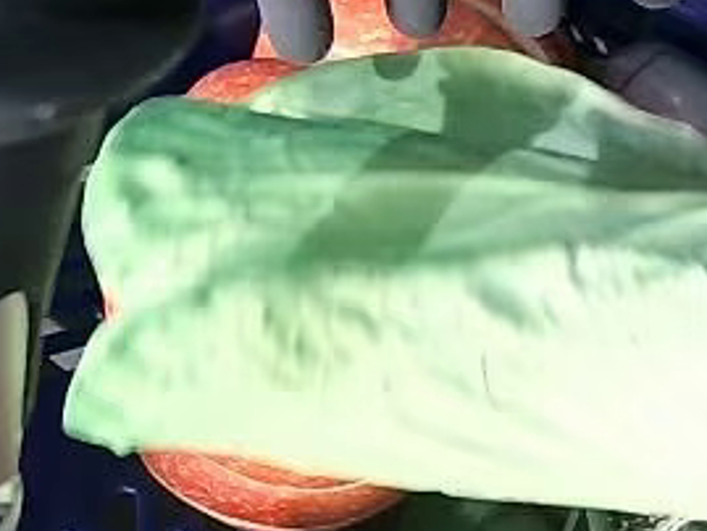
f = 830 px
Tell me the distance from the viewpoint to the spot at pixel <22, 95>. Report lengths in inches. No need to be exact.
Estimated at 2 inches.
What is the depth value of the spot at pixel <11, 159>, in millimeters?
Approximately 60 millimeters.
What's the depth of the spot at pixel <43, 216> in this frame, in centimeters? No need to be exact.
7 centimeters, roughly.
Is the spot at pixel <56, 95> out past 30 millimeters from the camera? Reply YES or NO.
YES
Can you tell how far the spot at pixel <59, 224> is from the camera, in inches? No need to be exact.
Maybe 3 inches.
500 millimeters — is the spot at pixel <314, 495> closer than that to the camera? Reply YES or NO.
YES
